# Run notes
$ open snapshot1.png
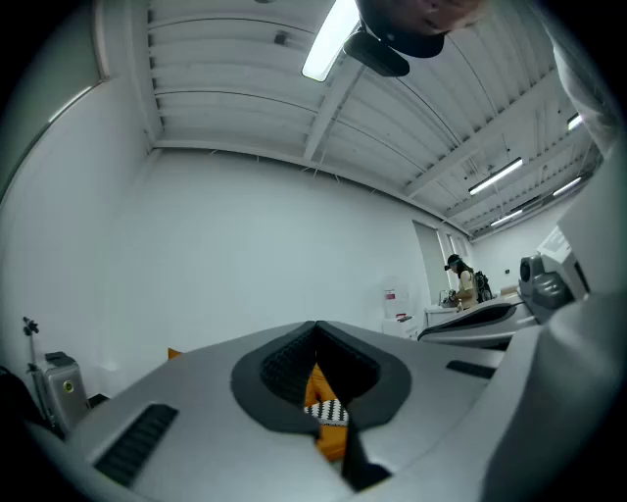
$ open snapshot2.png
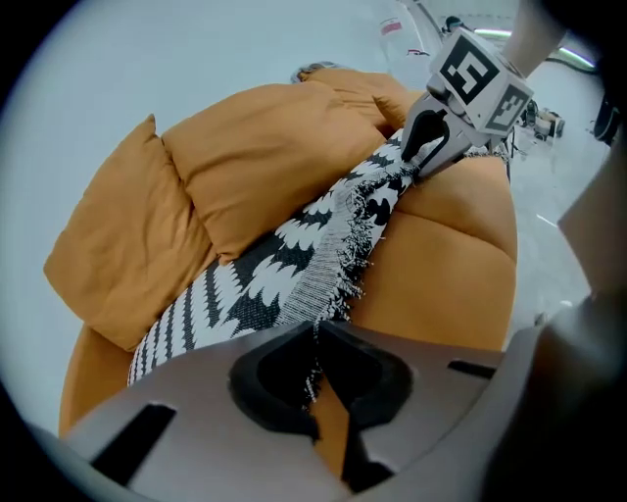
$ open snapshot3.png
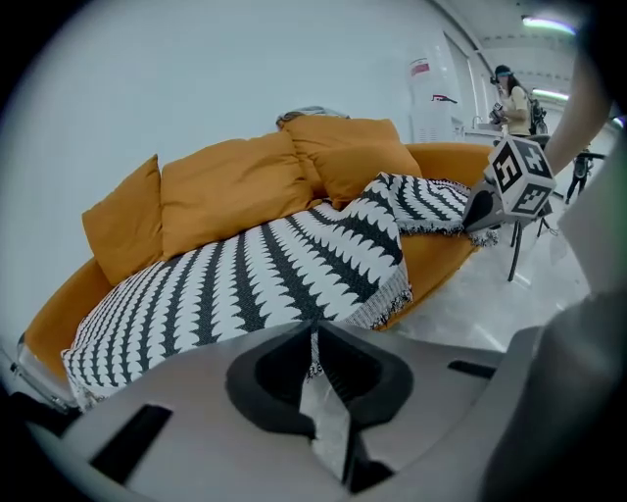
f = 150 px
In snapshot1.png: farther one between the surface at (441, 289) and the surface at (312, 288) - The surface at (441, 289)
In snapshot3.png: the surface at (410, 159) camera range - 0.42 m
